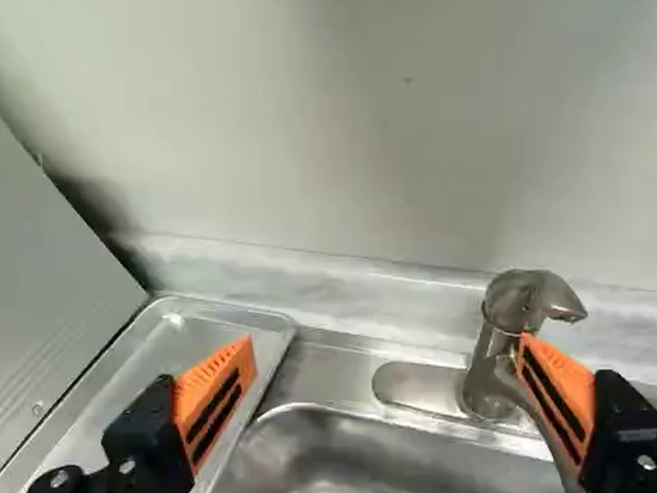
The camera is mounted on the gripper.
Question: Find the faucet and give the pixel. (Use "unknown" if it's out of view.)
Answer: <490, 374>

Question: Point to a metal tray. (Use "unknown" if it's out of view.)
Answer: <153, 360>

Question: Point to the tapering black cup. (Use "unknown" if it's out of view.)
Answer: unknown

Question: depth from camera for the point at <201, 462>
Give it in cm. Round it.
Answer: about 14 cm

